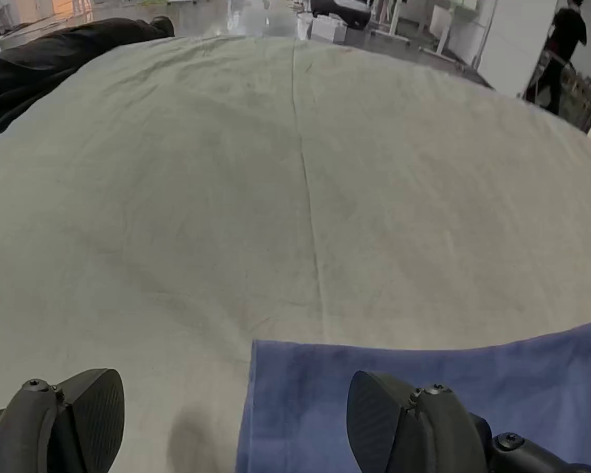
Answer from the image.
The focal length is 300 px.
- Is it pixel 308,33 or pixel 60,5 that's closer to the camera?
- Pixel 308,33
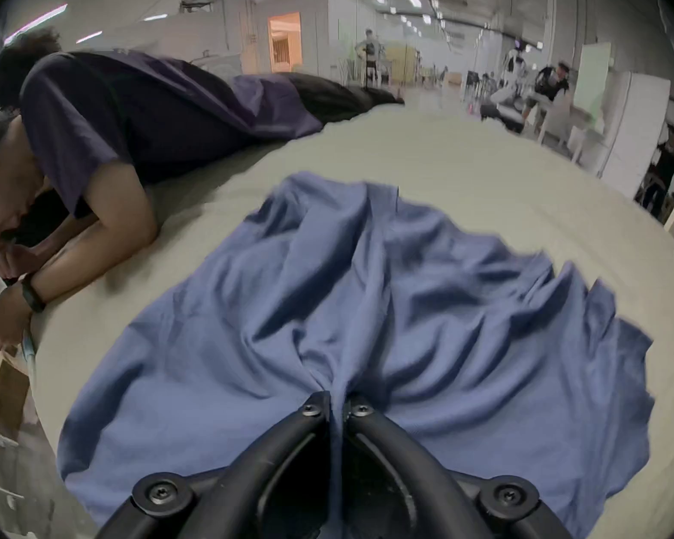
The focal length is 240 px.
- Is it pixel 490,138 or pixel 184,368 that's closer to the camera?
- Pixel 184,368
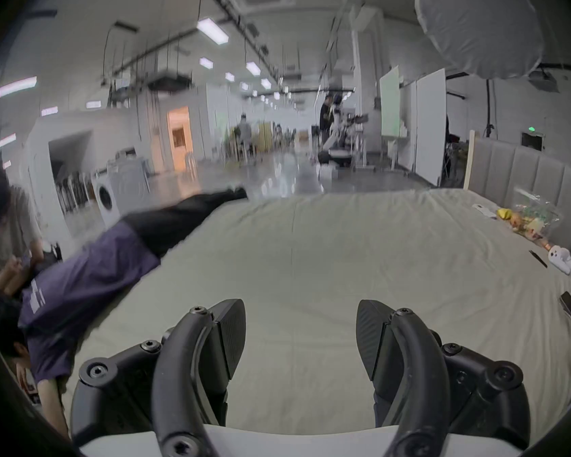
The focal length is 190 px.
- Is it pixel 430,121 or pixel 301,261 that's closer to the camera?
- Pixel 301,261
